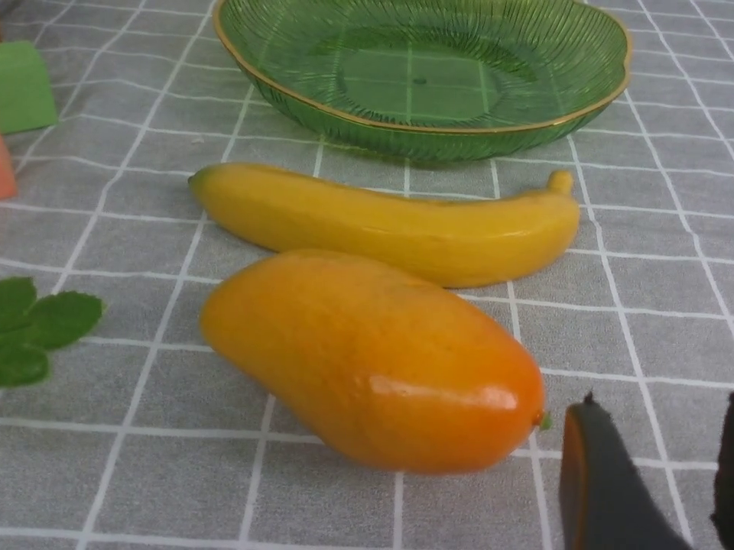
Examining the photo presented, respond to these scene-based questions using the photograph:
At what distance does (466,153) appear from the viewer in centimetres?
35.6

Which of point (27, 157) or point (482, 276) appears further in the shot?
point (27, 157)

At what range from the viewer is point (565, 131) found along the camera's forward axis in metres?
0.366

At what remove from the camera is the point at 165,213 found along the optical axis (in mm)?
335

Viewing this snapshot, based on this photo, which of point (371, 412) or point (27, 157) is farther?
point (27, 157)

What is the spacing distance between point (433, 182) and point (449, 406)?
18.9 cm

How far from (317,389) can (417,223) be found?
0.105 m

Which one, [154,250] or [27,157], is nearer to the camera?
[154,250]

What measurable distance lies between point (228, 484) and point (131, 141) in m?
0.220

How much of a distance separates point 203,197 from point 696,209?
0.245m

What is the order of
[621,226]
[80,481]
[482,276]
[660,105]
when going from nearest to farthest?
[80,481], [482,276], [621,226], [660,105]

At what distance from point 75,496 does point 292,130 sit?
0.768 ft

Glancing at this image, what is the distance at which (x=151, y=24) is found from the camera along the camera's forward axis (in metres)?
0.487

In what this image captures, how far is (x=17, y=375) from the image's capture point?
25.0 cm

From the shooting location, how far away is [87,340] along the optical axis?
0.274 meters

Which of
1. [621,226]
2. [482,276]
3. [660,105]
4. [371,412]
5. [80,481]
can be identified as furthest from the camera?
[660,105]

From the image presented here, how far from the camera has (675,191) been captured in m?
0.364

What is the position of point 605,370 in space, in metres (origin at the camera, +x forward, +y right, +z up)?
(0.272, 0.095, -0.038)

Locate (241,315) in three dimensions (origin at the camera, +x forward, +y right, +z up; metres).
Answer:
(0.226, -0.041, -0.013)

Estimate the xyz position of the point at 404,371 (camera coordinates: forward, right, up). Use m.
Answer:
(0.197, 0.011, -0.028)

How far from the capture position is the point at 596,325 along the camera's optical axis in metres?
0.289

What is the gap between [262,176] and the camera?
304mm

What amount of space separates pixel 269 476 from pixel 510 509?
0.265 ft
